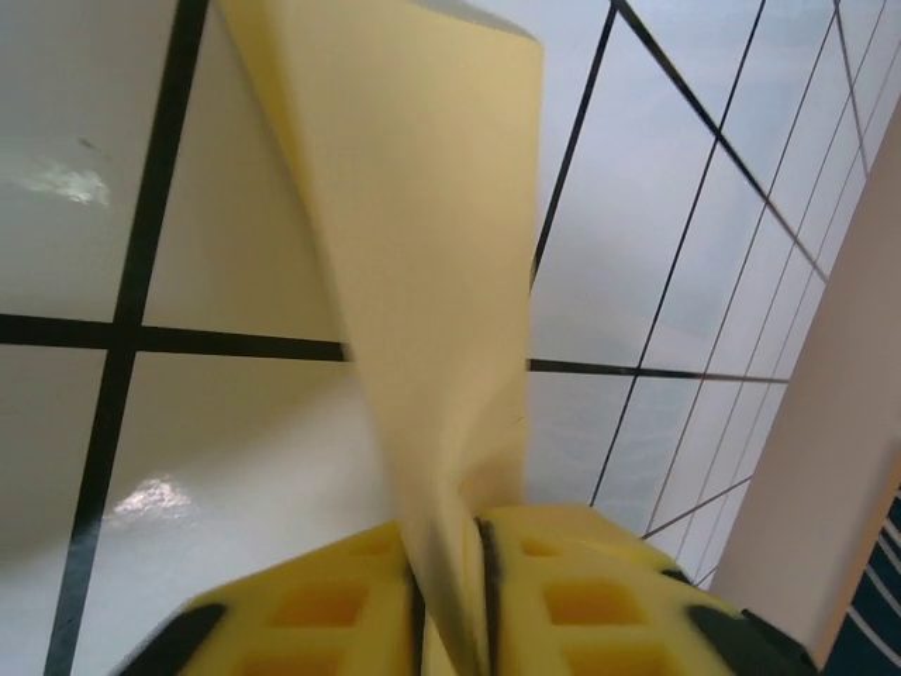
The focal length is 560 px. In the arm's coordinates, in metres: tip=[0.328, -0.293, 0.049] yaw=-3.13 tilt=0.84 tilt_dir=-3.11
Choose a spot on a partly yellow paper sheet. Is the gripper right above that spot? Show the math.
Partly yellow paper sheet: at (401, 104)
Where the gripper would land: (320, 453)
Error right in the picture ≈ 0.024 m
Error up in the picture ≈ 0.066 m
Picture right, in the arm's axes = (cos(yaw), sin(yaw)) = (cos(-3.13), sin(-3.13)) = (-1.000, -0.012)
Picture up, in the arm's axes = (-sin(yaw), cos(yaw)) = (0.012, -1.000)
Move = error right × picture right + error up × picture up = 0.024 × (-1.000, -0.012) + 0.066 × (0.012, -1.000) = (-0.023, -0.066) m
Target = tip + move = (0.328, -0.293) + (-0.023, -0.066) = (0.305, -0.359) m
Distance to move = √((-0.023)² + (-0.066)²) = 0.070 m
Lined up (within 0.02 m)? 0.070 ≥ 0.02, so no
